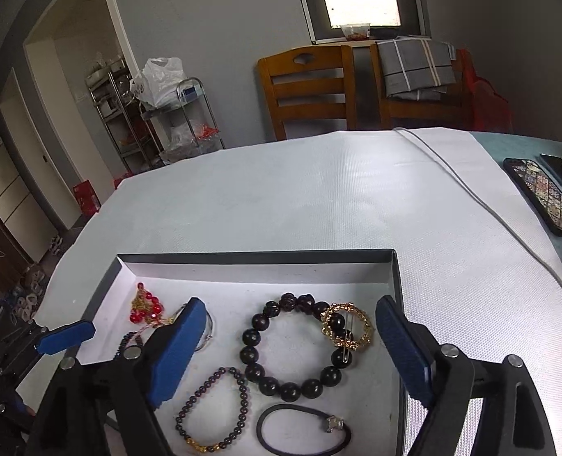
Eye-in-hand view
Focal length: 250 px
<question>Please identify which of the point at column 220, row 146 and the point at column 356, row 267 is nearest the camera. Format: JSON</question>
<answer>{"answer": "point at column 356, row 267"}</answer>
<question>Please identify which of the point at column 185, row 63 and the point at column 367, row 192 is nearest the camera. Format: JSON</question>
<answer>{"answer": "point at column 367, row 192"}</answer>
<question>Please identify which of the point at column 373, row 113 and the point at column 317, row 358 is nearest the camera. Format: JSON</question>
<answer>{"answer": "point at column 317, row 358"}</answer>
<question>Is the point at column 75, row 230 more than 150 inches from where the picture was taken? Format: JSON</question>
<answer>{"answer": false}</answer>
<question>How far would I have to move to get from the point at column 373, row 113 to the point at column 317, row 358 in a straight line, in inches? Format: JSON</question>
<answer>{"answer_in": 41.2}</answer>
